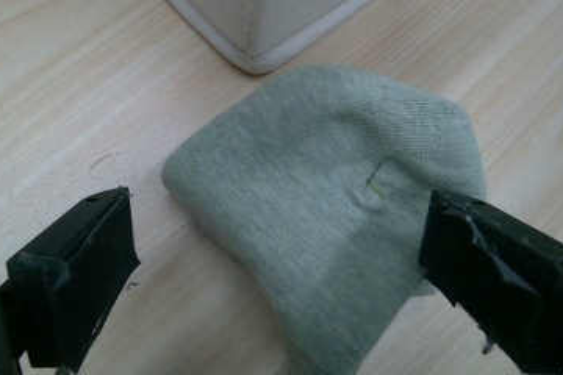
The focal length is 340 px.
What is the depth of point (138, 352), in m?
0.110
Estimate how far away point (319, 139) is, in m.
0.104
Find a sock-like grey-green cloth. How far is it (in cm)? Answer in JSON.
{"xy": [304, 178], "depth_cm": 10.7}
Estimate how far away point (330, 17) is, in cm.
14.1
